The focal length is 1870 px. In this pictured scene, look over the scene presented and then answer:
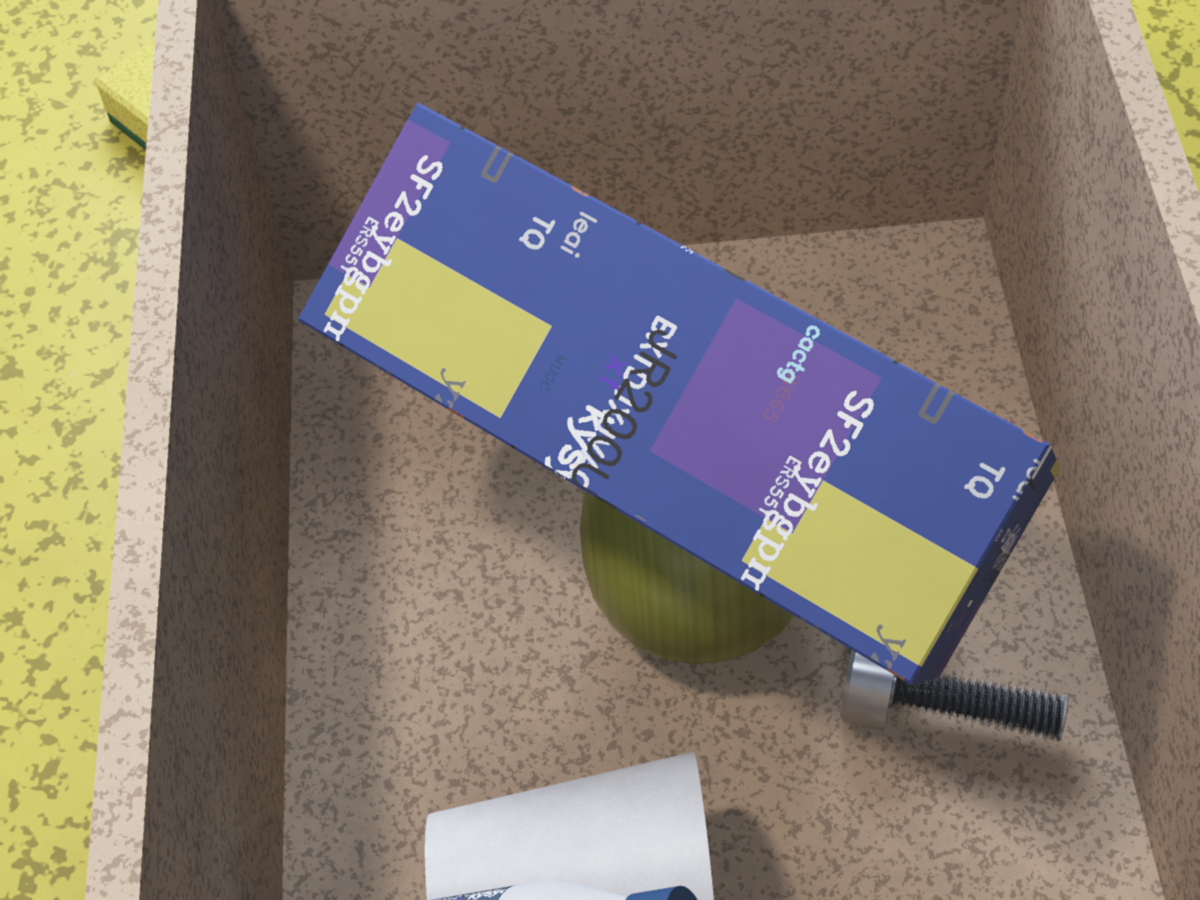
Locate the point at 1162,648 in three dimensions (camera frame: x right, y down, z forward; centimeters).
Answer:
(16.8, 5.9, 56.0)

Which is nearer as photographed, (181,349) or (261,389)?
(181,349)

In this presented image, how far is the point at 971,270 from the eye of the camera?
28.77 inches

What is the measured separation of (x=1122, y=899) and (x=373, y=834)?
0.238m

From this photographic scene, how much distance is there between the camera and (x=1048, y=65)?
627 millimetres

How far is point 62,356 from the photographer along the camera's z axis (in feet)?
2.400

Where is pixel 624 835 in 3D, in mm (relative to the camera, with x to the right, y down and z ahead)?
(7, 109, 529)

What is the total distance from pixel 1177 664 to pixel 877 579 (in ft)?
0.390

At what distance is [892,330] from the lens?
0.716m

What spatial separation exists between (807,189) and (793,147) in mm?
25

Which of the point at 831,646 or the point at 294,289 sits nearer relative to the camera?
the point at 831,646

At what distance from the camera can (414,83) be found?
663 millimetres

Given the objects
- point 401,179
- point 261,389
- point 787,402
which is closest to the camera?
point 787,402

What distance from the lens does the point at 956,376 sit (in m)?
0.702

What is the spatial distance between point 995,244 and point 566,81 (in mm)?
184

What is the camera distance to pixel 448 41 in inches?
25.53

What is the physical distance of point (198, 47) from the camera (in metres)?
0.589

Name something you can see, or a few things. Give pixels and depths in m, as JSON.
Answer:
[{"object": "box", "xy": [683, 396], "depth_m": 0.503}]
